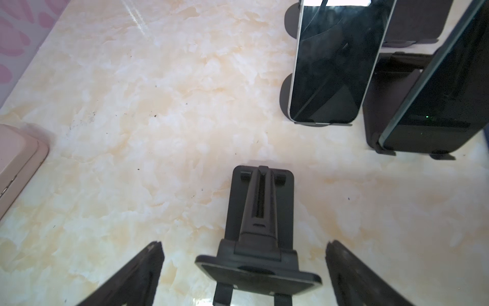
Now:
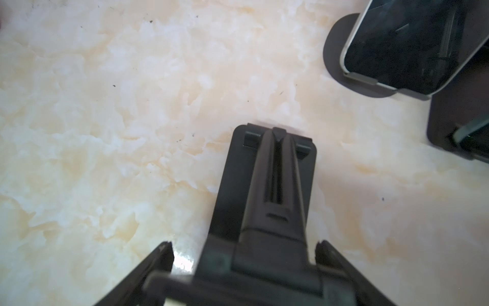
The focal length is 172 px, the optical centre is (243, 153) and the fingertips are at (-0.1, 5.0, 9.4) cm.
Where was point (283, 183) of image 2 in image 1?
[264, 204]
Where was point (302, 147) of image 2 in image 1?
[279, 177]
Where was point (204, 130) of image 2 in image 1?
[209, 183]
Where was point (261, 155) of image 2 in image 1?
[250, 187]
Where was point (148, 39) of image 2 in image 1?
[156, 129]
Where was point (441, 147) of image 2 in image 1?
[376, 151]
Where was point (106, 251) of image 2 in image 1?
[156, 296]
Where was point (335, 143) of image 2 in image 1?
[304, 167]
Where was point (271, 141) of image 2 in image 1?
[257, 176]
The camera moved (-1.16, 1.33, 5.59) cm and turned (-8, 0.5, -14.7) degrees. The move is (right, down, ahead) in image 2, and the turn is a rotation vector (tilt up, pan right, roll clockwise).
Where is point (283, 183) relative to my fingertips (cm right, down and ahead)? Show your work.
In image 1: (264, 204)
Lens distortion: small
Corrected for the turn = (264, 204) rotated by (8, -0.5, 14.7) degrees = (252, 182)
Parallax in x = 252 - 283 = -31 px
Pixels from centre = 252 - 243 = 9 px
Depth = (focal length · move right - pixels from centre · move ahead) / parallax = (172 · (-1.16) - 9 · 5.59) / (-31) = (-199.52 - 50.31) / (-31) = -249.83 / (-31) = 8.1 cm
Right of the camera = (x - centre x) · depth / focal length = (283 - 243) · 8.1 / 172 = 1.9 cm
Down from the camera = (y - centre y) · depth / focal length = (183 - 153) · 8.1 / 172 = 1.4 cm
Offset = (right, down, depth) - fingertips = (1.9, 1.4, 8.1) - (-0.1, 5.0, 9.4) = (2.0, -3.6, -1.3) cm
Between the fingers? no
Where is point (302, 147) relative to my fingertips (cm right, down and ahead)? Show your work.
In image 1: (279, 177)
Lens distortion: small
Corrected for the turn = (279, 177) rotated by (8, -0.5, 14.7) degrees = (273, 161)
Parallax in x = 273 - 302 = -29 px
Pixels from centre = 273 - 243 = 30 px
Depth = (focal length · move right - pixels from centre · move ahead) / parallax = (172 · (-1.16) - 30 · 5.59) / (-29) = (-199.52 - 167.7) / (-29) = -367.22 / (-29) = 12.7 cm
Right of the camera = (x - centre x) · depth / focal length = (302 - 243) · 12.7 / 172 = 4.4 cm
Down from the camera = (y - centre y) · depth / focal length = (147 - 153) · 12.7 / 172 = -0.4 cm
Offset = (right, down, depth) - fingertips = (4.4, -0.4, 12.7) - (-0.1, 5.0, 9.4) = (4.5, -5.4, 3.3) cm
Between the fingers? no
